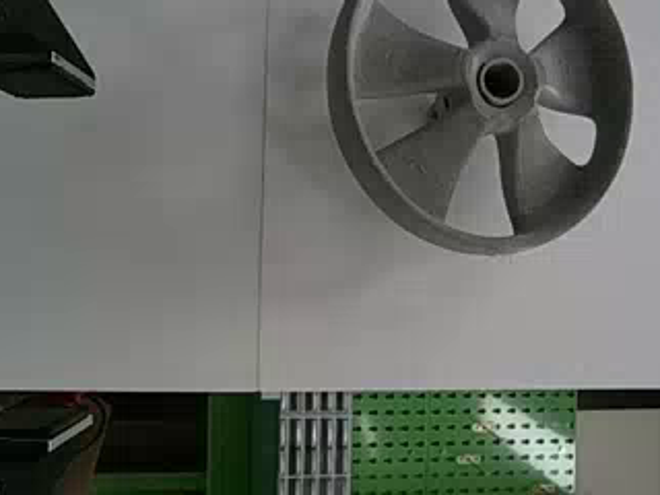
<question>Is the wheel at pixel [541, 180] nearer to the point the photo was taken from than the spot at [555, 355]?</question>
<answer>Yep</answer>
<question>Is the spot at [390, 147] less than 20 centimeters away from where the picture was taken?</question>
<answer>Nope</answer>
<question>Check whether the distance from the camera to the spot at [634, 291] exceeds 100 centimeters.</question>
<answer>Nope</answer>
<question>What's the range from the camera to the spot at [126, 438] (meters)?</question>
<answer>1.169 meters</answer>
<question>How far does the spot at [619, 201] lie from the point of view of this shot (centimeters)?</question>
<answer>51.7 centimeters</answer>
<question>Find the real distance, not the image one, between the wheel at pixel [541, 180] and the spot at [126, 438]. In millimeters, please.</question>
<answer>1205 millimeters</answer>
